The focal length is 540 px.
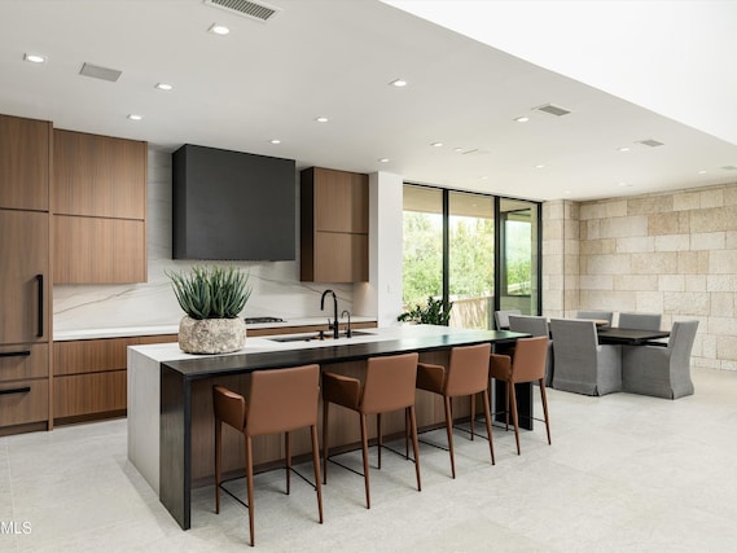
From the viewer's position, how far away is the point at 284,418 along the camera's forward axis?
2.93 meters

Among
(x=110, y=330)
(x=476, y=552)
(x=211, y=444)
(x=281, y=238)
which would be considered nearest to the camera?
(x=476, y=552)

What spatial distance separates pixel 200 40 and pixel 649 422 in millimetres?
5030

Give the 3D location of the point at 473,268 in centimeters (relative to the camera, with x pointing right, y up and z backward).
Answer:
(176, 13, -904)

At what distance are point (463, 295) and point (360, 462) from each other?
5.31 metres

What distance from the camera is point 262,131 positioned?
16.8 ft

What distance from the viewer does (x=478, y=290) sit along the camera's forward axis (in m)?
9.13

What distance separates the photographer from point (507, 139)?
5.45 metres

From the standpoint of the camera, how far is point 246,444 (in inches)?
110

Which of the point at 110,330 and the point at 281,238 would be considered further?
the point at 281,238

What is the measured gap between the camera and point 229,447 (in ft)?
11.4

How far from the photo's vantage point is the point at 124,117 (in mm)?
4602

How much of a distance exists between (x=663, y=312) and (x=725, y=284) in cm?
101

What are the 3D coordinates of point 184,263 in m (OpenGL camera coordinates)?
(-2.10, 0.15, -6.05)

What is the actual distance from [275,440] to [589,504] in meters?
2.05

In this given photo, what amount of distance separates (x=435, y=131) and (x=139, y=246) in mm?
3176

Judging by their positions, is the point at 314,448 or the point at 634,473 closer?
the point at 314,448

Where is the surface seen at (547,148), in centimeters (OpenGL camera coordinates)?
(194, 139, -587)

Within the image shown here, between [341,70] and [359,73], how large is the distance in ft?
0.43

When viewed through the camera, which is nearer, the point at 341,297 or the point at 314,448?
the point at 314,448

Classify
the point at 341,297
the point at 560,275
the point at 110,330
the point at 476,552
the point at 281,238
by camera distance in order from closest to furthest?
the point at 476,552, the point at 110,330, the point at 281,238, the point at 341,297, the point at 560,275

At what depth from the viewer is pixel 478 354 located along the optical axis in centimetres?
390

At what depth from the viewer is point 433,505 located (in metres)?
3.21
